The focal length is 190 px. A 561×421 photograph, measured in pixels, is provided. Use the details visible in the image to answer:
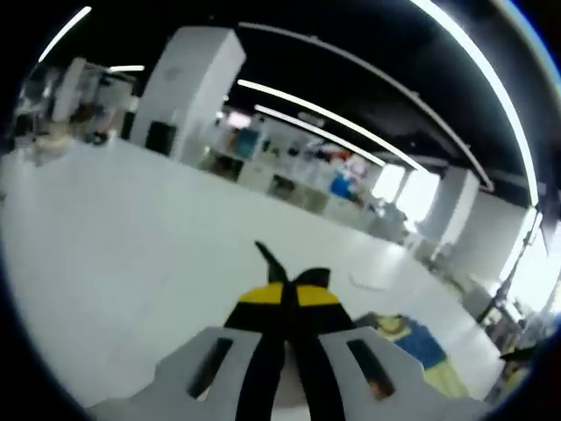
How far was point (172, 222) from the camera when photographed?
1.423 ft

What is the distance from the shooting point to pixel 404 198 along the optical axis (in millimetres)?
5419

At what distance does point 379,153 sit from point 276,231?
743.7 centimetres

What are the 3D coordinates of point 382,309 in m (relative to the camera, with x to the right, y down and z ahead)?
(0.273, 0.298, 0.427)

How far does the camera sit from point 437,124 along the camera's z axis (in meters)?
2.35

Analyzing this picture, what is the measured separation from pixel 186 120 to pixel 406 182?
6559mm

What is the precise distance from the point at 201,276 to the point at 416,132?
14.893ft

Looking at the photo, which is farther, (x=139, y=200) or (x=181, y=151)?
(x=181, y=151)

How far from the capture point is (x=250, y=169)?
225.7cm

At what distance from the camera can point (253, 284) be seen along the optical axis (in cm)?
36.7

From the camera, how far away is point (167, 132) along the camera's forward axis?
1.84 meters

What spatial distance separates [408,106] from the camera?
2.48m

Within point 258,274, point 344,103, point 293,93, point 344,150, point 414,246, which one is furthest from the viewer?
point 344,150

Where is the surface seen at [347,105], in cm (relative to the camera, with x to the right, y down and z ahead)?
(144.3, -241.2, 389.0)

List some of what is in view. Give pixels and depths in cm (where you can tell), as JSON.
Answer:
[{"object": "bench", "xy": [131, 254], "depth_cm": 26.4}, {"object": "garment", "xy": [421, 346]}]

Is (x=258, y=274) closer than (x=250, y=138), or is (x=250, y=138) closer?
(x=258, y=274)

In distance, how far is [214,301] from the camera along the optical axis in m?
0.28

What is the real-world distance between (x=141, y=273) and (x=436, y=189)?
5.84m
